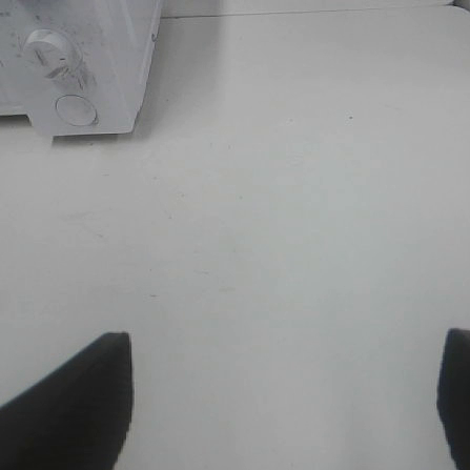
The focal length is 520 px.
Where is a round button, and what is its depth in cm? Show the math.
Position in the image: (77, 110)
Endpoints: (57, 110), (95, 110)
Size in pixels = 95 − 57 = 38 px
True size ≈ 3.4 cm
Distance = focal length × true size ÷ size in pixels = 520 × 3.4 ÷ 38 = 46.5 cm
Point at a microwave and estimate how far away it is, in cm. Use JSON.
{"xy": [65, 63], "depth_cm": 43.4}
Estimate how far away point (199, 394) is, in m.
0.358
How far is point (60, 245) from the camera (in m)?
0.444
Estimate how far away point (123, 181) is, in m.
0.492
